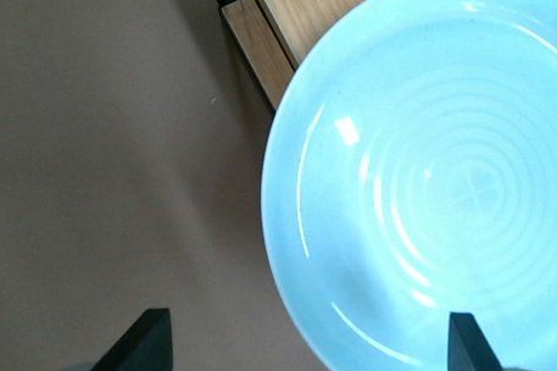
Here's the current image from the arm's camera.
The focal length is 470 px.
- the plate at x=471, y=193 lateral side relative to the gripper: right
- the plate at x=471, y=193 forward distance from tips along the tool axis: 0.046 m
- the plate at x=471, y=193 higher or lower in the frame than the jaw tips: higher
